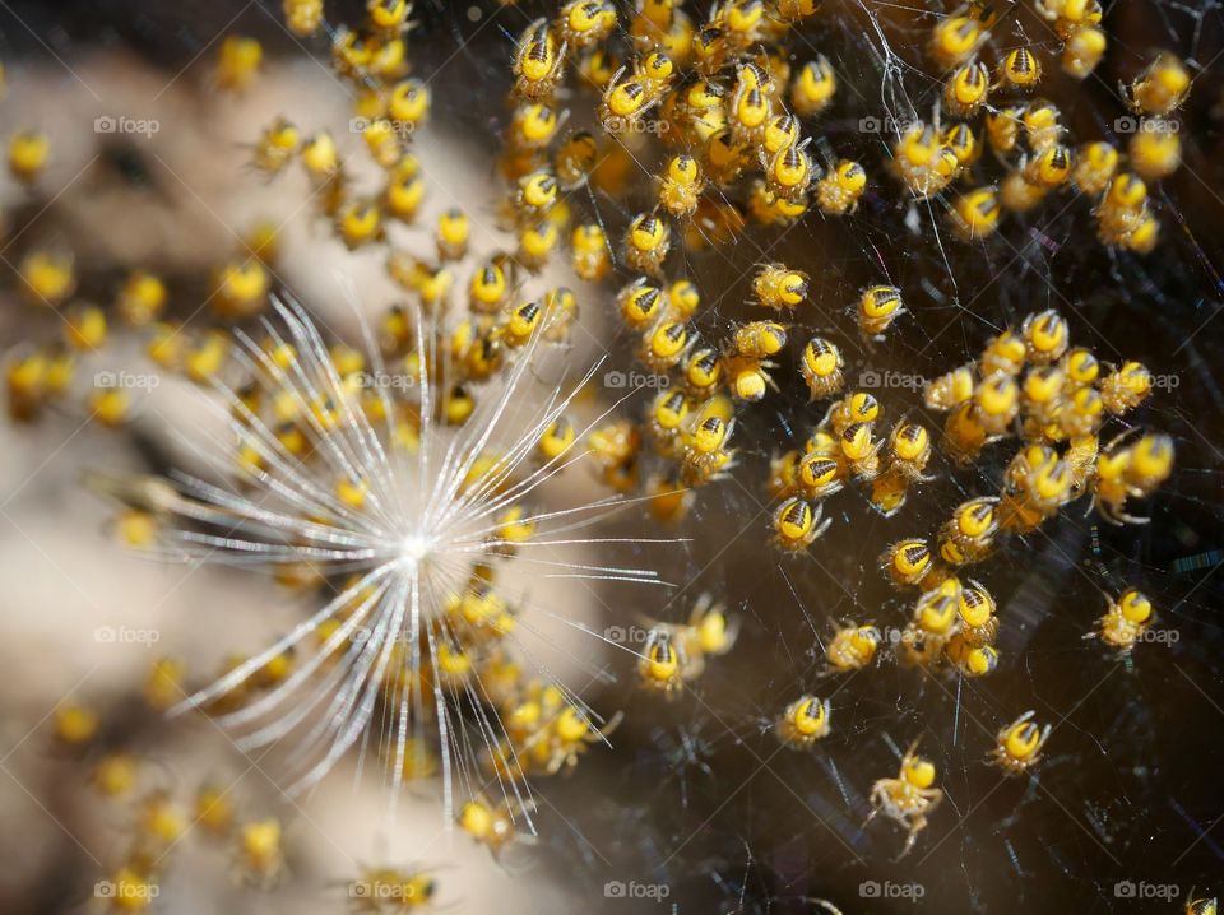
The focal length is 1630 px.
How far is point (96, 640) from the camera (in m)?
0.055
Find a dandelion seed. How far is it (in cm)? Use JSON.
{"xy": [379, 551], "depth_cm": 5.0}
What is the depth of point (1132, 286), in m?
0.049
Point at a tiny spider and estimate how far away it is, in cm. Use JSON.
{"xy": [908, 795], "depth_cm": 5.0}
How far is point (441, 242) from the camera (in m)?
0.052
